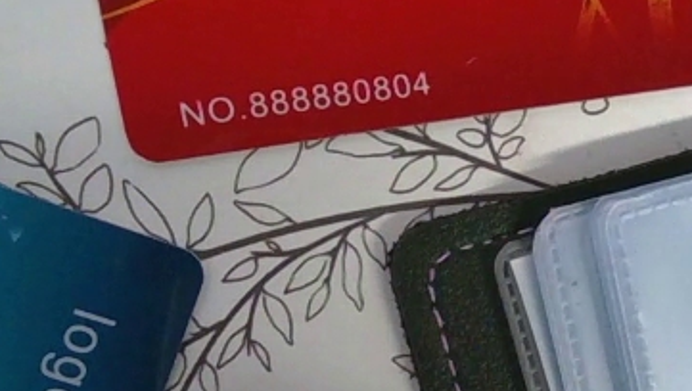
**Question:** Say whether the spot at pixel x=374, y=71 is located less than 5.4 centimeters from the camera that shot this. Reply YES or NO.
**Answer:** NO

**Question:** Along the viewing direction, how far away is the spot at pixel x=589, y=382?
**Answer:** 9 centimeters

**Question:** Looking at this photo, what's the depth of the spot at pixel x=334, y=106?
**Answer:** 9 centimeters

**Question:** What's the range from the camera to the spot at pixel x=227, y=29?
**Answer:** 9 centimeters

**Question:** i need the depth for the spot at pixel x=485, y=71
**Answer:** 10 centimeters

